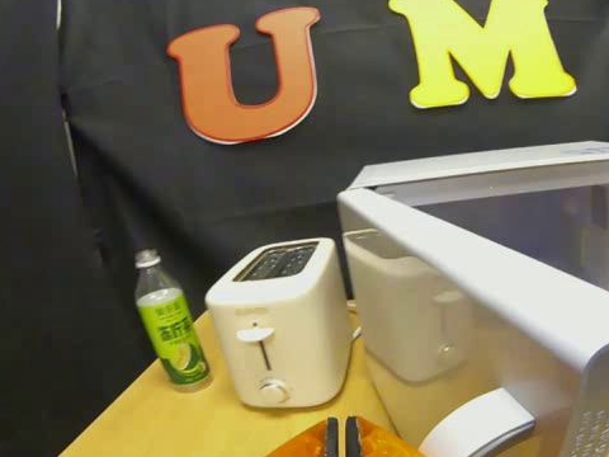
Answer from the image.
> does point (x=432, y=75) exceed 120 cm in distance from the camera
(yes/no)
no
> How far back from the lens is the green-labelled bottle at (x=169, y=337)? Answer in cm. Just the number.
42.9
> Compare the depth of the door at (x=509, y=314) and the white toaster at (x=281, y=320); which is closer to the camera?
door
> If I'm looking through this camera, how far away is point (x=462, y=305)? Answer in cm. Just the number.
13.9
